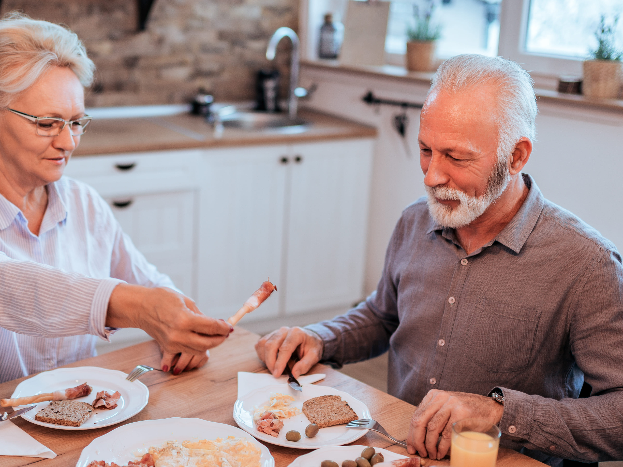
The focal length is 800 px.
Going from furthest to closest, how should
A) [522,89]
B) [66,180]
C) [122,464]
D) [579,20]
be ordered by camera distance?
[579,20], [66,180], [522,89], [122,464]

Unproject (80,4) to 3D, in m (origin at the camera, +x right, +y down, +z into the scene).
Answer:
(-1.08, -1.06, 3.68)

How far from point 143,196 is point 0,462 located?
2131 mm

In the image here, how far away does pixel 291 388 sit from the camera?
1573 millimetres

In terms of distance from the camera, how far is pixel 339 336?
5.98ft

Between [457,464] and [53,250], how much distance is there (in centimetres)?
107

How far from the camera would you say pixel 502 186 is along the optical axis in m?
1.65

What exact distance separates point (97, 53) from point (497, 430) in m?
3.12

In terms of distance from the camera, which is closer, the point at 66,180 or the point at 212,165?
the point at 66,180

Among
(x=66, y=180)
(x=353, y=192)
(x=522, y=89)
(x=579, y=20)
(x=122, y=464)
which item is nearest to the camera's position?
(x=122, y=464)

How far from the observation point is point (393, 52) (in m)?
4.15

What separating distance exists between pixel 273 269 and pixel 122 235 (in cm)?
180

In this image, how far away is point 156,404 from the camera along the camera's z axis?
4.87 feet

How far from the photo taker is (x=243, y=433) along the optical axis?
53.7 inches

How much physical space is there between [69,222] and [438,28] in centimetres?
244

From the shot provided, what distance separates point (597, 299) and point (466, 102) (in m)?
0.45

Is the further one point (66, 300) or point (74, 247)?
point (74, 247)

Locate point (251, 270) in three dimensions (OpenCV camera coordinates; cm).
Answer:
(-28, 17, 372)

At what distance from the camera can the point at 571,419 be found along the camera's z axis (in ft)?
4.72

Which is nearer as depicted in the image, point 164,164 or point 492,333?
point 492,333

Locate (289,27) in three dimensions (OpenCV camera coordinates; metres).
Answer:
(-0.13, -1.12, 4.41)

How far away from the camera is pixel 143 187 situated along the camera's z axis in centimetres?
329

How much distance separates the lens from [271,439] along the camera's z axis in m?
1.36
